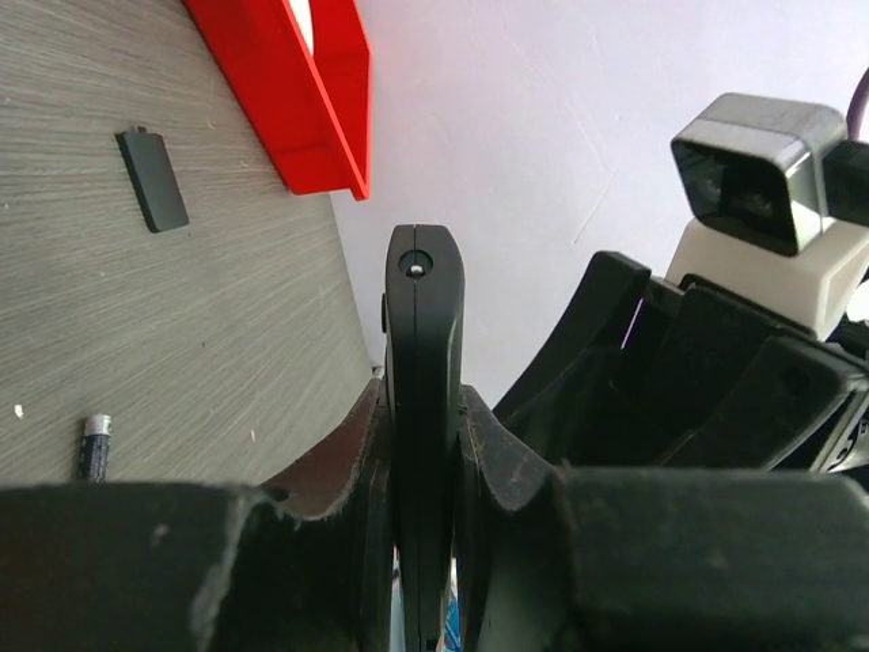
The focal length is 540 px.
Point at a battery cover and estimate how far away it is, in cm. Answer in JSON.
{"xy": [152, 178], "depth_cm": 31.0}
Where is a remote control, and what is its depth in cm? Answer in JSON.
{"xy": [424, 313], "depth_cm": 8.8}
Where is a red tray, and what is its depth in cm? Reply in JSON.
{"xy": [299, 95], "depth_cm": 43.5}
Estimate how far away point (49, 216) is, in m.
0.236
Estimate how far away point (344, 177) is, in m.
0.507
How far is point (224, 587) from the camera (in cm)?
3.0
